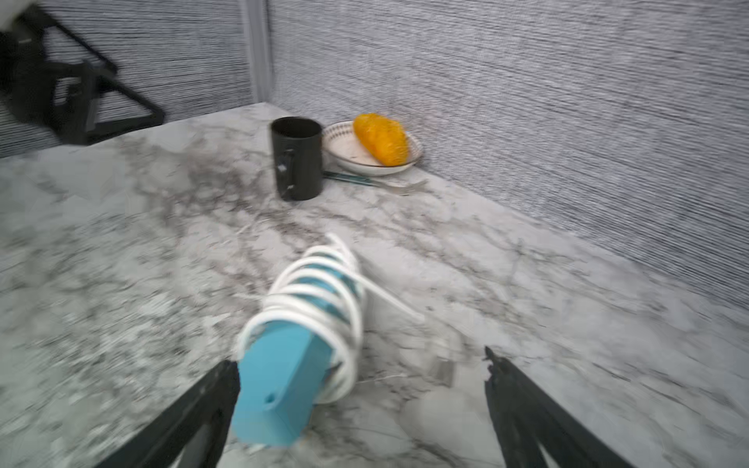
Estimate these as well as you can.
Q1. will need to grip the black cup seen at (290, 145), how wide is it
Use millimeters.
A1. ~70 millimeters

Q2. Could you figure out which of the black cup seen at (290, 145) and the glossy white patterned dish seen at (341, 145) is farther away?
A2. The glossy white patterned dish

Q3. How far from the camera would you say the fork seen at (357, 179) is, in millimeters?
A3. ~503 millimeters

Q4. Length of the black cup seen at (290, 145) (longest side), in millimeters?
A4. ~127 millimeters

